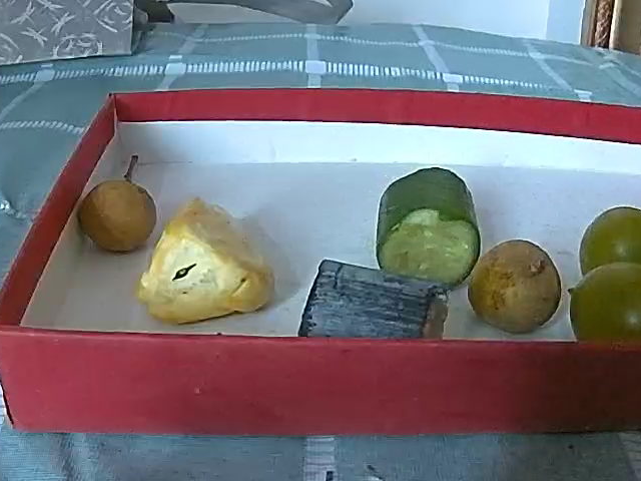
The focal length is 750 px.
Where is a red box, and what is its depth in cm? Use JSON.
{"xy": [76, 355], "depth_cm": 17.2}
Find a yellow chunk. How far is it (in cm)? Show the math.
Location: (204, 270)
Opposite edges: (152, 315), (246, 237)
Span in the image = √((246 − 152)² + (315 − 237)²) = 122 px
Actual span ≈ 3.8 cm
Depth = focal length × actual span ÷ span in the image = 750 × 3.8 ÷ 122 = 23.4 cm
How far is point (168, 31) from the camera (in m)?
0.548
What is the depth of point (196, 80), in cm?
44.3
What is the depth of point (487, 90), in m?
0.444
